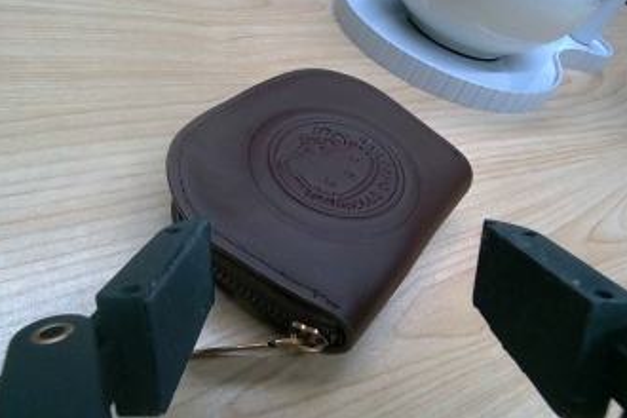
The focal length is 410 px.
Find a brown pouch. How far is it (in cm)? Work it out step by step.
Pixel: (323, 181)
Endpoints: (202, 116), (410, 266)
Apparent size = sqrt((410 - 202)^2 + (266 - 116)^2) = 256 px
Real size: about 8.6 cm
Depth = focal length * real size / apparent size = 410 * 8.6 / 256 = 13.8 cm
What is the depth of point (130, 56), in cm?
19.4
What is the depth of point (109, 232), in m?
0.14
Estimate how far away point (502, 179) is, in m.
0.21
